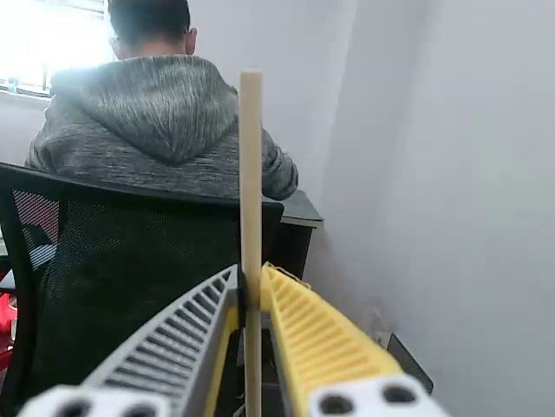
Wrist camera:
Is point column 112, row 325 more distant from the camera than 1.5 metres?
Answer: No.
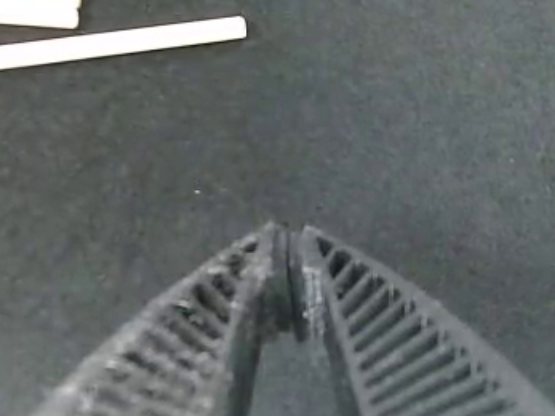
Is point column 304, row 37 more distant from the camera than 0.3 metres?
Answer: No.
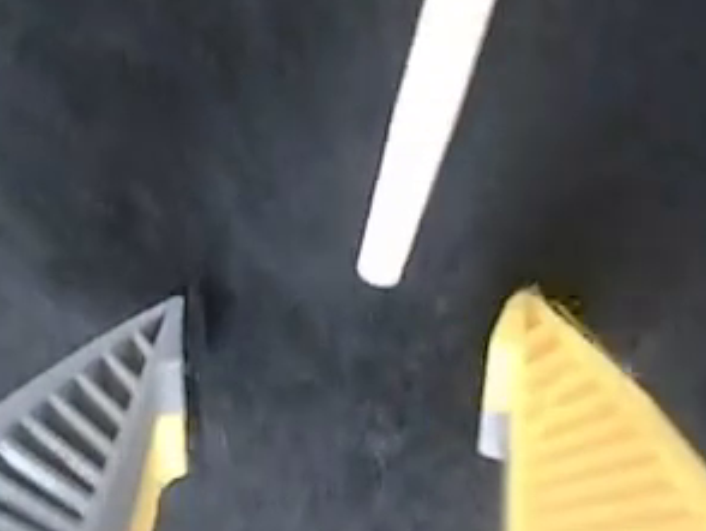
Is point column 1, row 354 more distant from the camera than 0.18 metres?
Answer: No.
